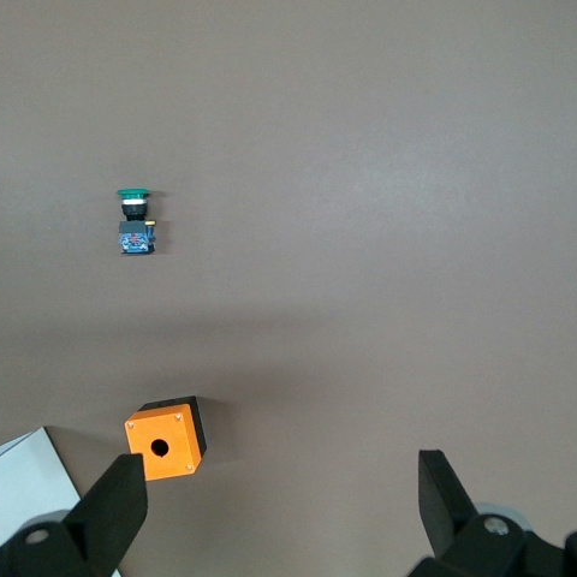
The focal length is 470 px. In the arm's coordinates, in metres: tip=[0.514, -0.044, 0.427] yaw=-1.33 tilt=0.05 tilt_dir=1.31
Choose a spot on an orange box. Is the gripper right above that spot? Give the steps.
Orange box: at (165, 439)
Spot straight below the gripper: (316, 305)
Gap right in the image ≈ -0.182 m
Gap up in the image ≈ -0.152 m
Image right, in the arm's axes = (cos(yaw), sin(yaw)) = (cos(-1.33), sin(-1.33)) = (0.238, -0.971)
Image up, in the arm's axes = (-sin(yaw), cos(yaw)) = (0.971, 0.238)
Move = gap right × image right + gap up × image up = -0.182 × (0.238, -0.971) + (-0.152) × (0.971, 0.238) = (-0.191, 0.141) m
New position = tip + move = (0.514, -0.044) + (-0.191, 0.141) = (0.323, 0.097) m
Length of the move = √((-0.191)² + 0.141²) = 0.237 m
Lined up (within 0.02 m)? 0.237 ≥ 0.02, so no
